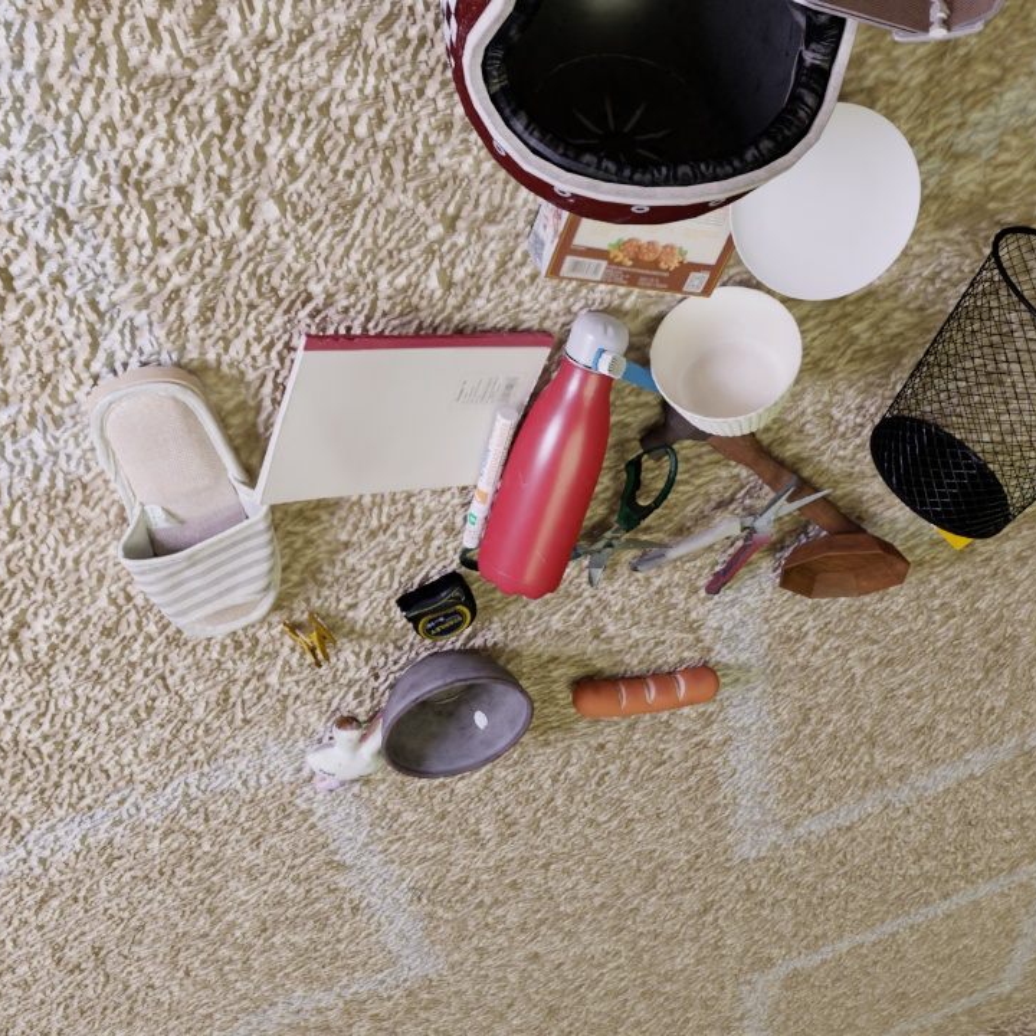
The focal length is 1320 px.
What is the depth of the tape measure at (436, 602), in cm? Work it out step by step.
Edge pixels: (407, 620), (470, 588)
True size across the view ≈ 6.3 cm
Size in pixels = √((470 − 407)² + (620 − 588)²) = 71 px
Distance = focal length × true size / size in pixels = 1320 × 6.3 / 71 = 117.1 cm
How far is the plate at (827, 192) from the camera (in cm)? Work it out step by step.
Edge pixels: (756, 279), (905, 137)
True size across the view ≈ 14.2 cm
Size in pixels = √((905 − 756)² + (279 − 137)²) = 206 px
Distance = focal length × true size / size in pixels = 1320 × 14.2 / 206 = 91.0 cm
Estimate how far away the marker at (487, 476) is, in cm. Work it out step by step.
Edge pixels: (511, 404), (469, 550)
True size across the view ≈ 12.2 cm
Size in pixels = √((511 − 469)² + (550 − 404)²) = 152 px
Distance = focal length × true size / size in pixels = 1320 × 12.2 / 152 = 105.9 cm
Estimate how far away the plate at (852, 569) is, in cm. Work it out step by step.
Edge pixels: (779, 576), (908, 563)
True size across the view ≈ 12.7 cm
Size in pixels = √((908 − 779)² + (576 − 563)²) = 130 px
Distance = focal length × true size / size in pixels = 1320 × 12.7 / 130 = 129.0 cm
